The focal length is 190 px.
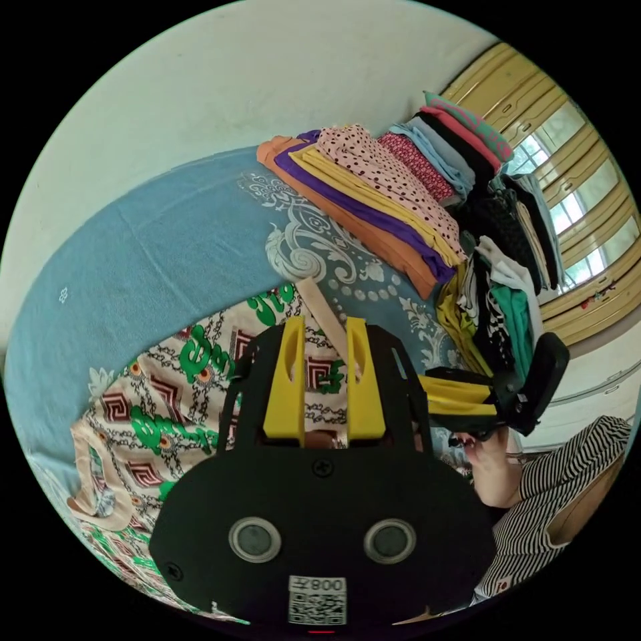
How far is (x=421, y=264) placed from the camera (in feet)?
0.955

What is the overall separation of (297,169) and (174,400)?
0.394 m

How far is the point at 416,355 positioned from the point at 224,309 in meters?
0.299

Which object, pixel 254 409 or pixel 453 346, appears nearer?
pixel 254 409

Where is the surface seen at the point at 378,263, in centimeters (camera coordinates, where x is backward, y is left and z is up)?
(-32.4, -10.2, 11.5)

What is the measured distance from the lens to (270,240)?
0.858ft

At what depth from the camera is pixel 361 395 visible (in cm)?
7.4

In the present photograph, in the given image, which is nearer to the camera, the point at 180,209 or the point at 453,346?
the point at 180,209

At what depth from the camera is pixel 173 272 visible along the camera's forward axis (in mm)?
194

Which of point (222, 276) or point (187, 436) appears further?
point (222, 276)

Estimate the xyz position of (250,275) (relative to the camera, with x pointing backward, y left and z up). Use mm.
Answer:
(-233, 95, 67)

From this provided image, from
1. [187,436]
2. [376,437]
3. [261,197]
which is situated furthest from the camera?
[261,197]

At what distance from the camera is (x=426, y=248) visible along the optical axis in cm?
26.8

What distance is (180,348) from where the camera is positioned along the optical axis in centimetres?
17.1

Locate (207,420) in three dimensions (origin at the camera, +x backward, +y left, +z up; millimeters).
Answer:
(-157, 117, -97)

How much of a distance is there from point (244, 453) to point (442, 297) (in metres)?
0.436

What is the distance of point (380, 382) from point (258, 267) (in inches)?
8.80

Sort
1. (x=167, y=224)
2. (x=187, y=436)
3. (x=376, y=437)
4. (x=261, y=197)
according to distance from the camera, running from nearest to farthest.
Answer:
1. (x=376, y=437)
2. (x=187, y=436)
3. (x=167, y=224)
4. (x=261, y=197)

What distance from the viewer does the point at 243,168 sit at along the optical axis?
0.305 m

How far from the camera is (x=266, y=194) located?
0.967 feet

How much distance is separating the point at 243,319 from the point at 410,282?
31.0cm

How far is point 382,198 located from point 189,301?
1.045ft

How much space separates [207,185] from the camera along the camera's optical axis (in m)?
0.259
